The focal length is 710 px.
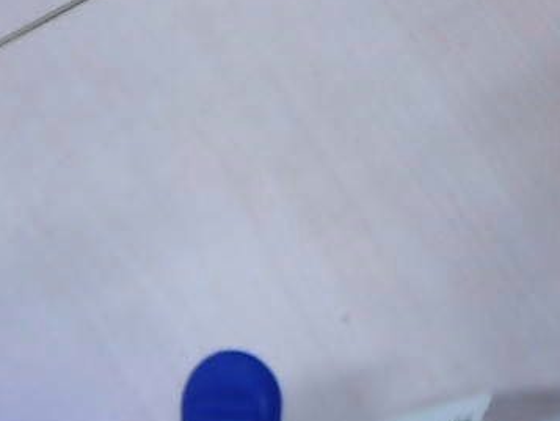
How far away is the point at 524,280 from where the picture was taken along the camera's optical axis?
0.822 ft

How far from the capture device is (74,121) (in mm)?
274

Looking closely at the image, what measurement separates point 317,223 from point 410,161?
0.041 m

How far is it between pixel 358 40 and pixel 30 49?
4.95 inches

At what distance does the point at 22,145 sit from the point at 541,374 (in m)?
0.207

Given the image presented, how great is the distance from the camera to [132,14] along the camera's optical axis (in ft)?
0.924

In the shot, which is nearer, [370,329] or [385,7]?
[370,329]

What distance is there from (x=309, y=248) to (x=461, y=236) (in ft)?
0.181

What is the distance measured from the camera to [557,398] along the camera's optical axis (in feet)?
0.791

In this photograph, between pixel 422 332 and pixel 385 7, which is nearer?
pixel 422 332

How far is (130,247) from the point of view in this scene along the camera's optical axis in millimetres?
263

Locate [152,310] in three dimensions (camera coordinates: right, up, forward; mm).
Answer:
(-46, -36, 257)

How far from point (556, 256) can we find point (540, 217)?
0.049 feet

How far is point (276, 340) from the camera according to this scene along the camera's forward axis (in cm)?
25.2

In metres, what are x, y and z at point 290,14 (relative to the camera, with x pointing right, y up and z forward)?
(0.004, 0.075, 0.277)

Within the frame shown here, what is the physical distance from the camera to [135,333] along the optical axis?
0.256 metres

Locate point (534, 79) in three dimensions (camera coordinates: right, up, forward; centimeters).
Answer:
(9.4, 4.9, 26.5)

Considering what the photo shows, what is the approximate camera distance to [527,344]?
0.246 m

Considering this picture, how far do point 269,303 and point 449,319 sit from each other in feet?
0.211

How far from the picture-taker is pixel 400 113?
0.266 m
